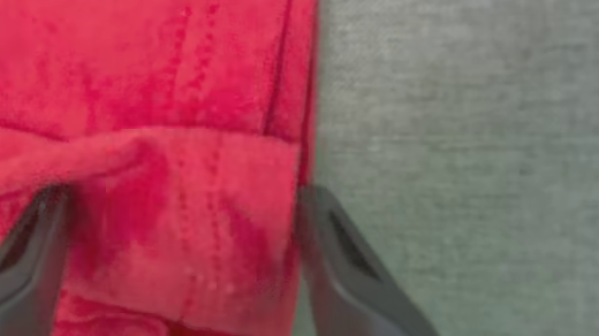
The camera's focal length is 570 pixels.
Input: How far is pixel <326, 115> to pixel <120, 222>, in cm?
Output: 4.3cm
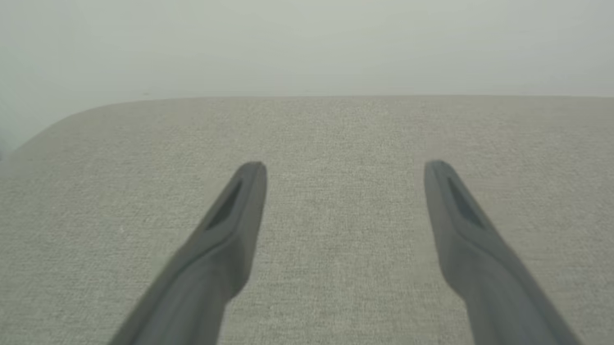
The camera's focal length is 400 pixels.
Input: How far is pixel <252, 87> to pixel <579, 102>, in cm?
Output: 48.3cm
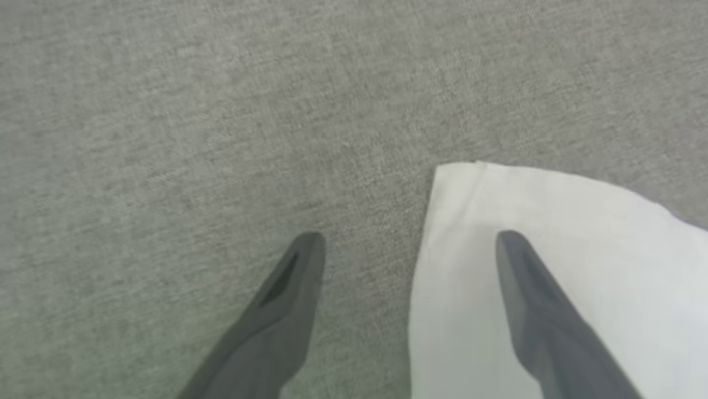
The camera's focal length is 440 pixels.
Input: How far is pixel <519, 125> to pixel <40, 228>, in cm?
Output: 13.6cm
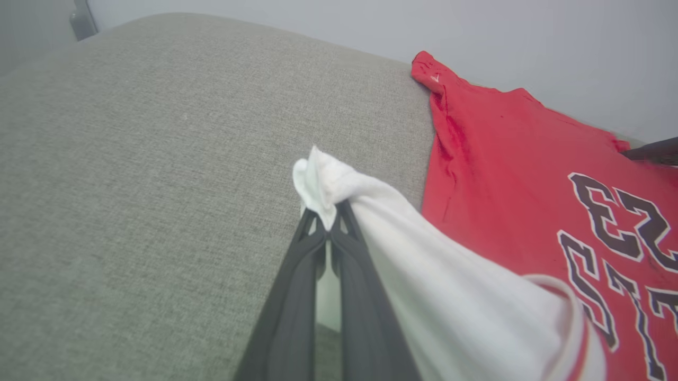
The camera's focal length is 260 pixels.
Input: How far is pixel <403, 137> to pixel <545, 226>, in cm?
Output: 12.1cm
